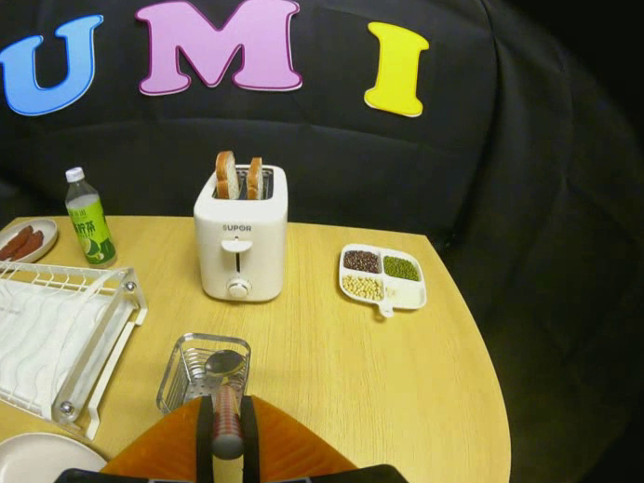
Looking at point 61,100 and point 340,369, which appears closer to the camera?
point 340,369

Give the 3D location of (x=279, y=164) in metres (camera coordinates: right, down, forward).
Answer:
(-0.088, -0.203, 0.676)

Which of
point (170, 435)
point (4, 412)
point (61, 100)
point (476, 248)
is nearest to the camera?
point (170, 435)

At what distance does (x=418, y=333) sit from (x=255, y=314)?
9.60 inches

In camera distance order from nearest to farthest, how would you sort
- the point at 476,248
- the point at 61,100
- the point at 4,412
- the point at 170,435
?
1. the point at 170,435
2. the point at 4,412
3. the point at 61,100
4. the point at 476,248

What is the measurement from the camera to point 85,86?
44.5 centimetres

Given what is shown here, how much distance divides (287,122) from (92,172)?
484 millimetres

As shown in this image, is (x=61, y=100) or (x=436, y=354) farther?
(x=61, y=100)

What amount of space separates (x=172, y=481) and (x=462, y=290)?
100.5 cm

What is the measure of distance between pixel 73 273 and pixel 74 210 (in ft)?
0.393

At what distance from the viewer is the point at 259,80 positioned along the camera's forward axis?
1.820 ft

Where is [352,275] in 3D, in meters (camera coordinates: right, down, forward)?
(0.051, 0.063, 0.498)

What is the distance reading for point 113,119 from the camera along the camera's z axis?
516 mm

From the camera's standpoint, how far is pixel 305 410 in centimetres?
28.8

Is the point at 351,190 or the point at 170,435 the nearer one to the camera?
the point at 170,435

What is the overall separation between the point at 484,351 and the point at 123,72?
90.5 cm

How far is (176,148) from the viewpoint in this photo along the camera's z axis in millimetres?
597

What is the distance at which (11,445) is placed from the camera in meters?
0.118

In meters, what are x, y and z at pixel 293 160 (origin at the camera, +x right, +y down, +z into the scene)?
(-0.055, -0.213, 0.678)

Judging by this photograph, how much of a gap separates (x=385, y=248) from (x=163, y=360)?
0.468 metres

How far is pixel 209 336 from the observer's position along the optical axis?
259mm

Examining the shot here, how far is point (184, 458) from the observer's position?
6.7 centimetres

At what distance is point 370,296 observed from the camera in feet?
1.517
